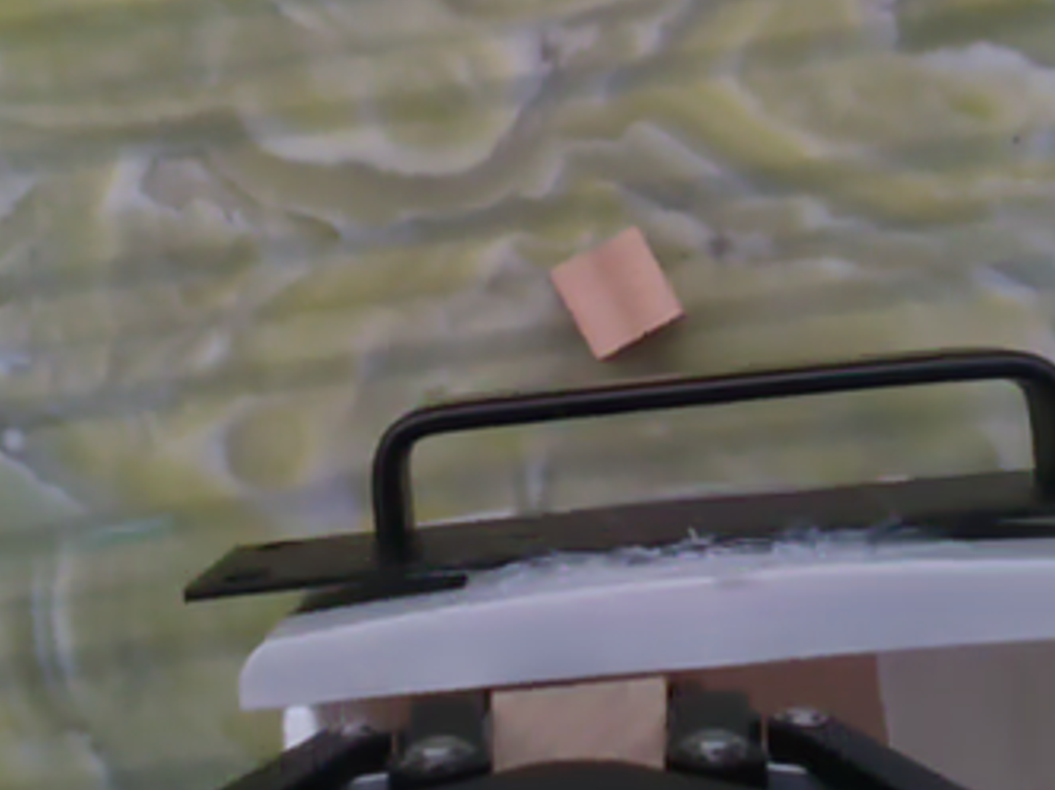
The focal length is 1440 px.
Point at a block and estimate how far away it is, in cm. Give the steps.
Pixel: (613, 285)
Edges: (572, 317), (659, 270)
Apparent span = sqrt((659 - 572)^2 + (317 - 270)^2) = 99 px
Physical span ≈ 2.9 cm
Depth = focal length * physical span / apparent span = 1440 * 2.9 / 99 = 42.2 cm
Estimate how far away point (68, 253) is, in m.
0.453
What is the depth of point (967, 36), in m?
0.449
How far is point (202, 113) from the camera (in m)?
0.453
